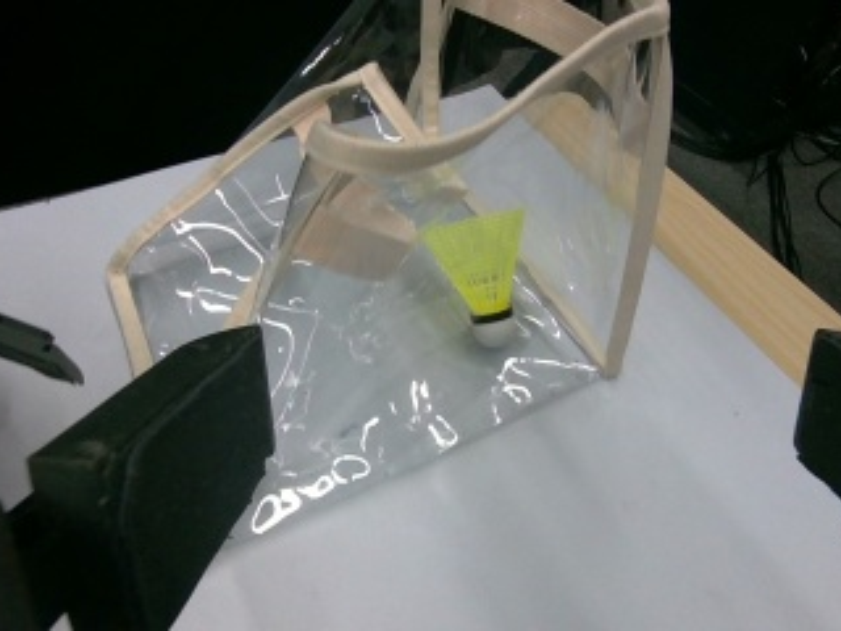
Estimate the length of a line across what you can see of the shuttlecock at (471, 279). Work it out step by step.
Physical size ≈ 6.8 cm
Endpoints: (471, 216), (471, 329)
Apparent size = 329 - 216 = 113 px
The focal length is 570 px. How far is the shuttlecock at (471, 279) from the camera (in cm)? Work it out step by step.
Distance from the camera = focal length × physical size / apparent size = 570 × 6.8 / 113 = 34.3 cm
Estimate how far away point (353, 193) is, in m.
0.259
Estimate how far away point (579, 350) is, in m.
0.357
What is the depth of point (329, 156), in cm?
15.9
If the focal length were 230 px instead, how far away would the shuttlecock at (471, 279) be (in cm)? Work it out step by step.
Distance from the camera = focal length × physical size / apparent size = 230 × 6.8 / 113 = 13.8 cm
